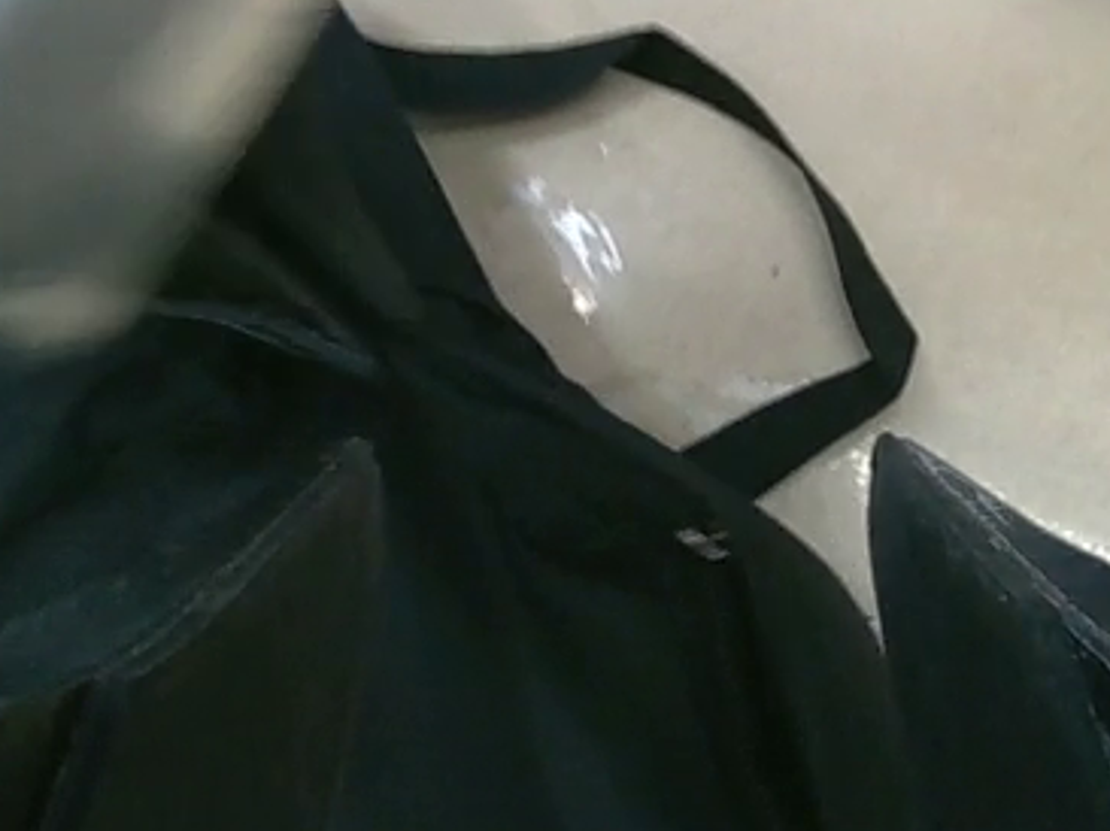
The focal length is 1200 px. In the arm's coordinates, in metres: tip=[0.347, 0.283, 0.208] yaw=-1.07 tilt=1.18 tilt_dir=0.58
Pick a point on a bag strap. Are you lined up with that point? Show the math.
Bag strap: pixel (774, 438)
Spot straight below the gripper: (770, 580)
Error right in the picture ≈ 0.003 m
Error up in the picture ≈ 0.039 m
Picture right, in the arm's axes = (cos(yaw), sin(yaw)) = (cos(-1.07), sin(-1.07)) = (0.480, -0.877)
Picture up, in the arm's axes = (-sin(yaw), cos(yaw)) = (0.877, 0.480)
Move = error right · picture right + error up · picture up = 0.003 · (0.480, -0.877) + 0.039 · (0.877, 0.480) = (0.036, 0.016) m
Target = tip + move = (0.347, 0.283) + (0.036, 0.016) = (0.383, 0.299) m
Distance to move = √(0.036² + 0.016²) = 0.039 m
Lined up (within 0.02 m)? 0.039 ≥ 0.02, so no
